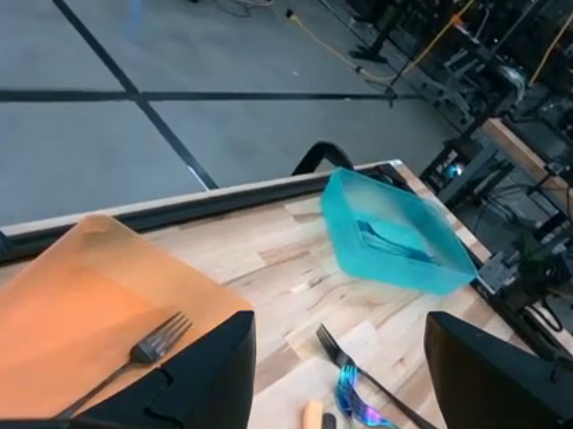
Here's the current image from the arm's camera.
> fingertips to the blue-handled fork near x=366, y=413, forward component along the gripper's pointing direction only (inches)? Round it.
12 inches.
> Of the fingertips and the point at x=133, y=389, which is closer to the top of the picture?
The fingertips.
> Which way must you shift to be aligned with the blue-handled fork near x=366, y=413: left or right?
Right.
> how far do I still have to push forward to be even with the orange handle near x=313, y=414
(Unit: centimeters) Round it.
28 centimeters.
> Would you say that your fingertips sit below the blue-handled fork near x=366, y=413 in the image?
No.
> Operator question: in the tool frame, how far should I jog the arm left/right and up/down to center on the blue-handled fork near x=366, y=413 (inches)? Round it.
Right: 2 inches; down: 11 inches.
